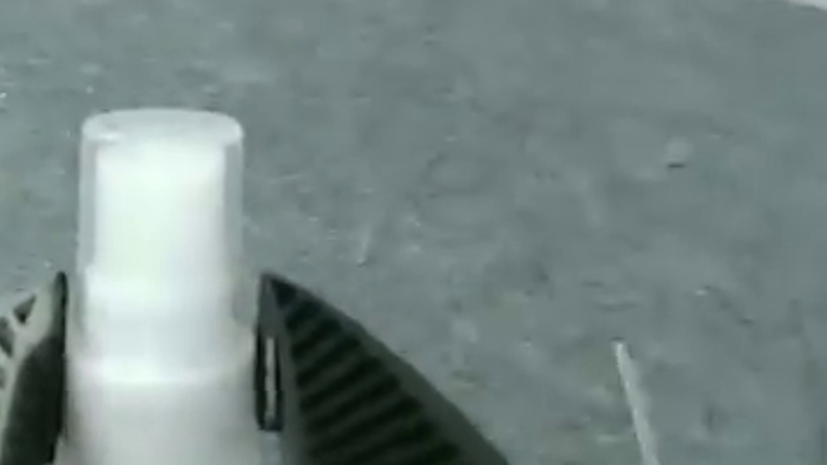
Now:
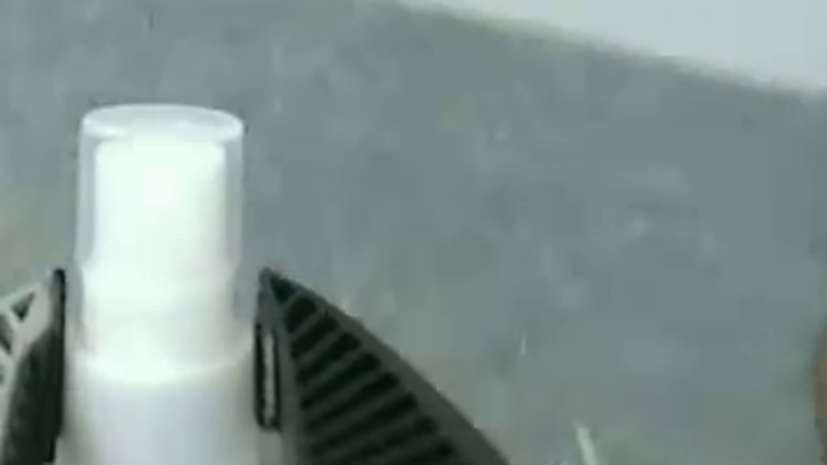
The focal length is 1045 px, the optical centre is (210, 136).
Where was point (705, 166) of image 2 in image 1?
[738, 84]
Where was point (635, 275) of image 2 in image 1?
[666, 193]
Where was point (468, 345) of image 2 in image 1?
[491, 262]
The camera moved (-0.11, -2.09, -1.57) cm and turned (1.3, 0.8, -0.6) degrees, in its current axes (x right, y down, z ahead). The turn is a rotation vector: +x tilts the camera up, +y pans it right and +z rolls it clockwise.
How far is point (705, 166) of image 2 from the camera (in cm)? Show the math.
Match in image 1: (738, 84)
Lens distortion: small
With the camera's turn undone = (738, 84) rotated by (-1.3, -0.8, 0.6) degrees = (720, 113)
Parallax in y = 113 - 166 = -53 px
Pixels from centre = 113 - 136 = -23 px
Depth = (focal length × move down - pixels from centre × move ahead) / parallax = (1045 × (-2.09) - (-23) × (-1.57)) / (-53) = (-2184.05 - 36.11) / (-53) = -2220.16 / (-53) = 41.9 cm
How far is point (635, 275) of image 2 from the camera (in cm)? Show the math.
Match in image 1: (666, 193)
Lens distortion: small
With the camera's turn undone = (666, 193) rotated by (-1.3, -0.8, 0.6) degrees = (649, 221)
Parallax in y = 221 - 275 = -54 px
Pixels from centre = 221 - 136 = 85 px
Depth = (focal length × move down - pixels from centre × move ahead) / parallax = (1045 × (-2.09) - 85 × (-1.57)) / (-54) = (-2184.05 - (-133.45)) / (-54) = -2050.6 / (-54) = 38.0 cm
